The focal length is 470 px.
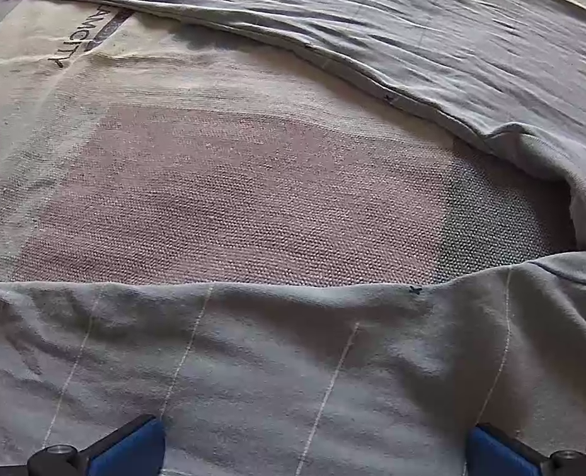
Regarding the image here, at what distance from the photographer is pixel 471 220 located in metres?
0.178

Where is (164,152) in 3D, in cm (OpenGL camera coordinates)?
(-5.9, 4.1, -20.9)

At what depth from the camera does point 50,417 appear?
14.6 centimetres

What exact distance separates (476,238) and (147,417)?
13.5cm

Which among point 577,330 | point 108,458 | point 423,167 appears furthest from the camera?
point 423,167

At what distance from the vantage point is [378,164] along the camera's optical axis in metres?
0.198

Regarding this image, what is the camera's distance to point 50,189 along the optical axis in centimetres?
20.4

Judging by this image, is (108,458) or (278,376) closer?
(108,458)

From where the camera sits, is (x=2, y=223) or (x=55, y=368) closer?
(x=55, y=368)

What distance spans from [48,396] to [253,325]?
0.271 feet

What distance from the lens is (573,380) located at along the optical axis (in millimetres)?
137

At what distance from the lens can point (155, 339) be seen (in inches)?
6.15

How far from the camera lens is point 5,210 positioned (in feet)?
0.658

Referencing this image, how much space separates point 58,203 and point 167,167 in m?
0.055

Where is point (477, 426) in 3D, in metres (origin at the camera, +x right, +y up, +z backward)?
(0.058, -0.057, -0.129)

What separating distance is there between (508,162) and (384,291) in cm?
8.9

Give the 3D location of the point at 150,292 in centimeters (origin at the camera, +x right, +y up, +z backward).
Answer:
(-5.1, -1.8, -16.3)

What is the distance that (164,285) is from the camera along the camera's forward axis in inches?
6.50

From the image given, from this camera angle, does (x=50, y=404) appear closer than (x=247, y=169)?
Yes

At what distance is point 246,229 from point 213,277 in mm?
24

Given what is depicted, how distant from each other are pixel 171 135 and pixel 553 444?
205 millimetres

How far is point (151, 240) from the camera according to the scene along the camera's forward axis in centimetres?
18.4

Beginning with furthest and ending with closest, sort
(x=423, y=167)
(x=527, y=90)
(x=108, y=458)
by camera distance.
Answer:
(x=527, y=90), (x=423, y=167), (x=108, y=458)
